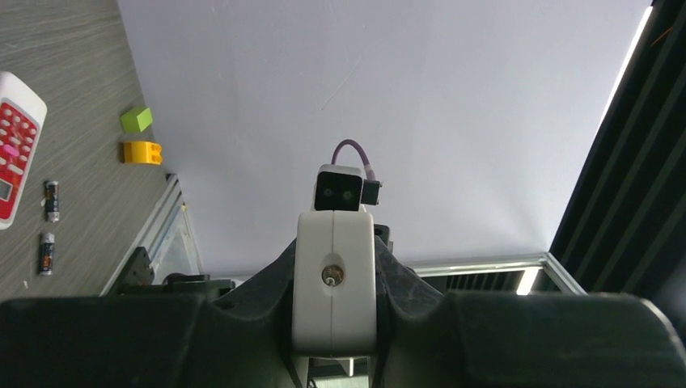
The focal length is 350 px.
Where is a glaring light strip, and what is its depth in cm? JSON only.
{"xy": [624, 65], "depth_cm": 69.6}
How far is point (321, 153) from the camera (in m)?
0.725
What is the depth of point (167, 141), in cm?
66.8
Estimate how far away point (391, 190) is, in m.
0.797
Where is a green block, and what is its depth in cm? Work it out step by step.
Position in the image: (137, 119)
Opposite edges: (122, 124), (152, 115)
Size in the image = √((152 - 122)² + (124 - 115)²) = 31 px
Physical size ≈ 4.5 cm
Depth = focal length · physical size / size in the image = 350 · 4.5 / 31 = 50.8 cm
